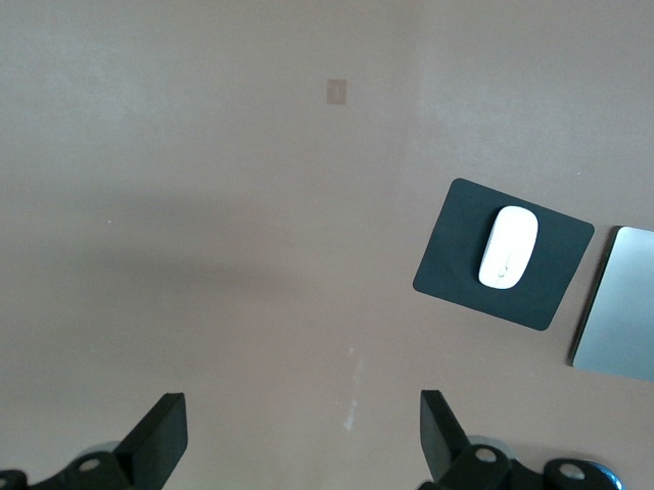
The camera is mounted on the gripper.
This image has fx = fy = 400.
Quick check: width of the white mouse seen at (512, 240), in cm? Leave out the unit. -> 6.1
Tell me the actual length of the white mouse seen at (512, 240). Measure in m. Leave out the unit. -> 0.110
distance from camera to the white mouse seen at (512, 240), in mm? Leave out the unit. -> 514
